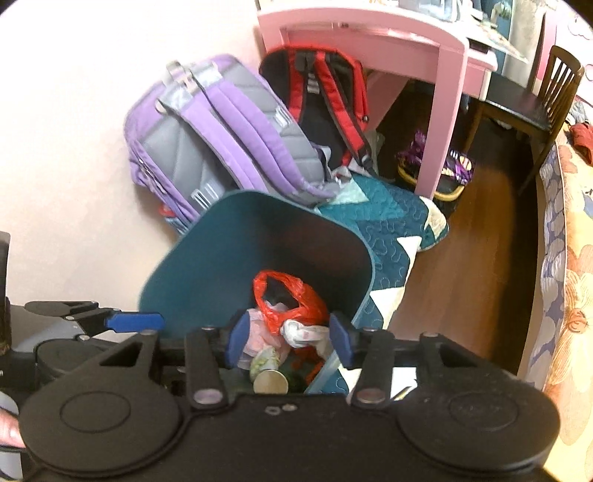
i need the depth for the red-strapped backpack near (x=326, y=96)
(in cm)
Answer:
Roughly 56 centimetres.
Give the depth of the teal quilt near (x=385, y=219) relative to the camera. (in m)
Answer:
It's 0.61 metres away.
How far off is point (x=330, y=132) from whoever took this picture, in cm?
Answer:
About 61 centimetres from the camera.
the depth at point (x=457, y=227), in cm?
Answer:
Roughly 97 centimetres from the viewpoint.
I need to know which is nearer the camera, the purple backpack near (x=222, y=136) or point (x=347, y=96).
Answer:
That would be the purple backpack near (x=222, y=136).
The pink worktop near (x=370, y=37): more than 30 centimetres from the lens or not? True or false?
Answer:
True.
